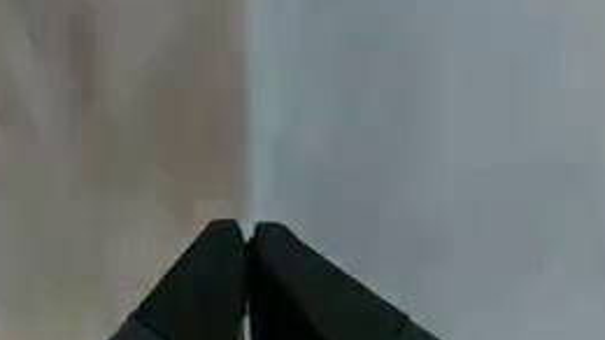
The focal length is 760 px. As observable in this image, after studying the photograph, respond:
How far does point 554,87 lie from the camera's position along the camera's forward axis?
0.118 meters

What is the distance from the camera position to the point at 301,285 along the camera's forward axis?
0.085 metres

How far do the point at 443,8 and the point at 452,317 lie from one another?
5.0cm

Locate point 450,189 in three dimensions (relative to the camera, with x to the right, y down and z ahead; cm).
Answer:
(2.2, 0.3, 12.1)

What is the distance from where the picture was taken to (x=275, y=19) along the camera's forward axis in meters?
0.110

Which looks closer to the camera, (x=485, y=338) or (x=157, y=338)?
(x=157, y=338)

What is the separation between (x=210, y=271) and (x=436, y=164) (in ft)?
0.154

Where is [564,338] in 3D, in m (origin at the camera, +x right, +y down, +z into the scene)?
(0.042, 0.027, 0.132)

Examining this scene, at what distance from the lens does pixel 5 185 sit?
0.109m

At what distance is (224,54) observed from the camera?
110 millimetres

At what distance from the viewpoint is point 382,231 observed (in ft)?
0.399

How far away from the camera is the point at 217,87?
0.111 meters

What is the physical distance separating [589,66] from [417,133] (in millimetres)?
27

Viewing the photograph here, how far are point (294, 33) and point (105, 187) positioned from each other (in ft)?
0.120

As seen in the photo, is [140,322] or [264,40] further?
[264,40]

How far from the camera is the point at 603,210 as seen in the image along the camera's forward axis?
12.5 centimetres

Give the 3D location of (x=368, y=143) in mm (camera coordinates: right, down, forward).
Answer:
(10, -4, 117)

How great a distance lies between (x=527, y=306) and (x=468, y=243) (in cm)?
1.5

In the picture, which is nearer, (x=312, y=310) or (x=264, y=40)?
(x=312, y=310)

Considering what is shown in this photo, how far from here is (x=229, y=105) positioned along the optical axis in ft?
0.369
